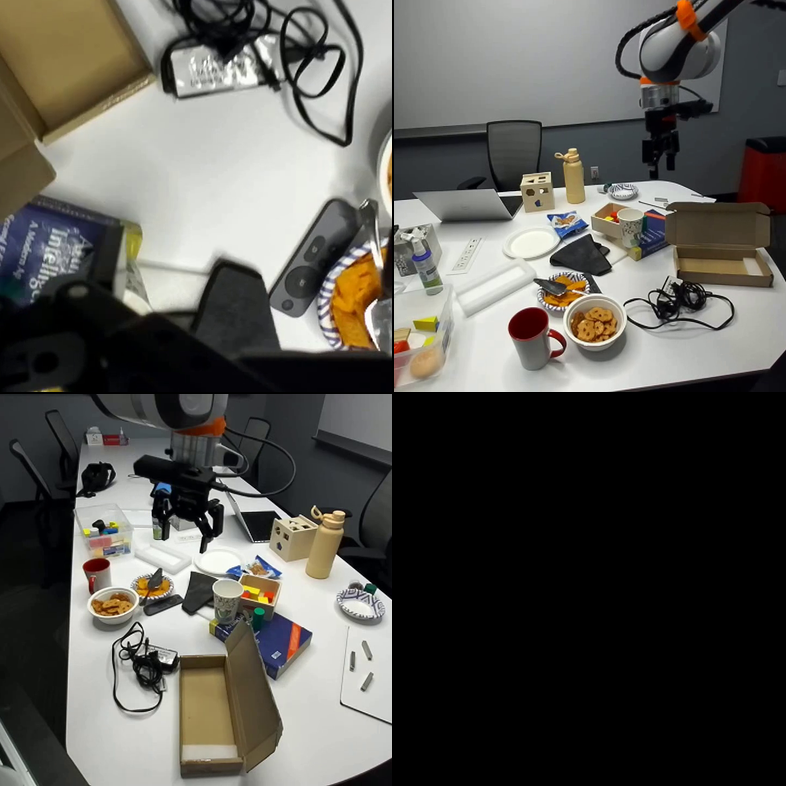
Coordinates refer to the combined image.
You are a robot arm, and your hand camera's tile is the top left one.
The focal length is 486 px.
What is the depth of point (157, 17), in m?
0.47
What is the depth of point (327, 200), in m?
0.52
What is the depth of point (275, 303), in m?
0.54
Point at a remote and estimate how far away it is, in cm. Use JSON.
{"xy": [309, 257], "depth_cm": 52.5}
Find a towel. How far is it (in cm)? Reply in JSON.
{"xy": [233, 313], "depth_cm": 52.0}
